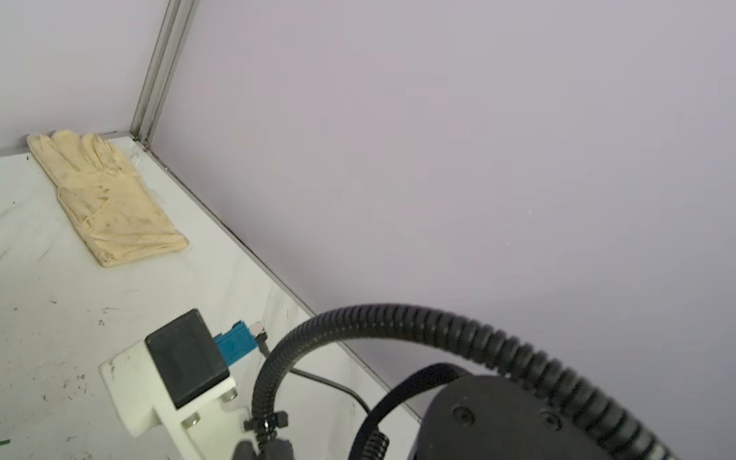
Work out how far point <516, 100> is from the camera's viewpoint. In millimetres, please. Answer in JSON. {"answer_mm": 548}
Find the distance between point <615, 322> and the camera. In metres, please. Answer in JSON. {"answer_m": 0.585}
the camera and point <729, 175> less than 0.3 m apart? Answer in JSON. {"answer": false}
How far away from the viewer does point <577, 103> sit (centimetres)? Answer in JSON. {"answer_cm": 53.0}
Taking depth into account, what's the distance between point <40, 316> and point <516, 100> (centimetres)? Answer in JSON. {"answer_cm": 56.0}
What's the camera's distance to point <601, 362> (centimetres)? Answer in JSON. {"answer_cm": 60.5}
